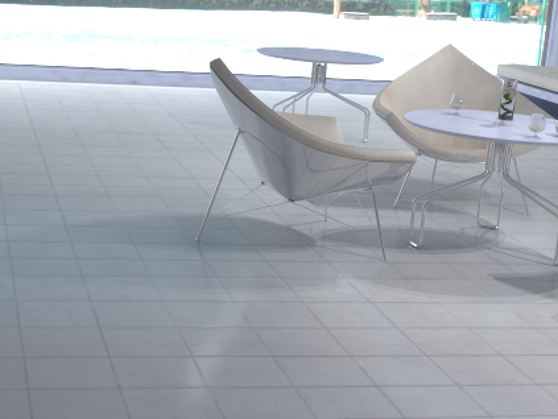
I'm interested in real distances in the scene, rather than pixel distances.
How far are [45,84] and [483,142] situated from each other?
422 centimetres

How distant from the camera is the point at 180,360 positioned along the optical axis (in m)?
3.46

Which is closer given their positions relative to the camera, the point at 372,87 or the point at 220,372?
the point at 220,372

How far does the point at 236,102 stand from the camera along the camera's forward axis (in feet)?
15.2

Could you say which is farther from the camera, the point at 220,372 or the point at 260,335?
the point at 260,335

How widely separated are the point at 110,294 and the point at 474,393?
1317 millimetres

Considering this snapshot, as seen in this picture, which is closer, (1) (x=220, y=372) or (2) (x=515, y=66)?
(1) (x=220, y=372)

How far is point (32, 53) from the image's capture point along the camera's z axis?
10.9 metres

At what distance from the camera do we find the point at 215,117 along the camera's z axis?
26.8 feet

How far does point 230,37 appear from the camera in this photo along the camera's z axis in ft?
37.2

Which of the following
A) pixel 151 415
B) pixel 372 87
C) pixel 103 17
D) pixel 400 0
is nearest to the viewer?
pixel 151 415

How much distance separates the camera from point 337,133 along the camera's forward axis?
5.30 meters

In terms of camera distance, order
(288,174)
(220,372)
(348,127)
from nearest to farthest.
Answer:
(220,372) → (288,174) → (348,127)

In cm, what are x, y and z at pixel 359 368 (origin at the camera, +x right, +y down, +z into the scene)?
(24, 48, 354)

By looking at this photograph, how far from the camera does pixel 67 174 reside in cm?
591

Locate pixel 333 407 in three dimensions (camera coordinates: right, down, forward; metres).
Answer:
(0.15, 0.54, 3.22)

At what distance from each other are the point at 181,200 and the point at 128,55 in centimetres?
587

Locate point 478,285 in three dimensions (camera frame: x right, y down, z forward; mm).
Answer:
(759, 291, 4545)

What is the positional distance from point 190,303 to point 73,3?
743 cm

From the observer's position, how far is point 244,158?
673 cm

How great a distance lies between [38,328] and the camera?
3619mm

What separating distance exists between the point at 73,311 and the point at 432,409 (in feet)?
4.08

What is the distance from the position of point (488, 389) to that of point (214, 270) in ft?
4.33
